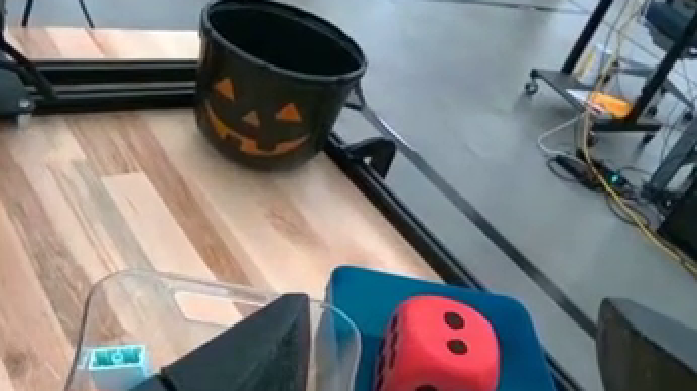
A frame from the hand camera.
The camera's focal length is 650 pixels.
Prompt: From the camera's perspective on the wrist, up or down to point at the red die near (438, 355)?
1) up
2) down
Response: 2) down

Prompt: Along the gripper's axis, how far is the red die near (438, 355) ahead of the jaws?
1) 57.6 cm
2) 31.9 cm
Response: 2) 31.9 cm

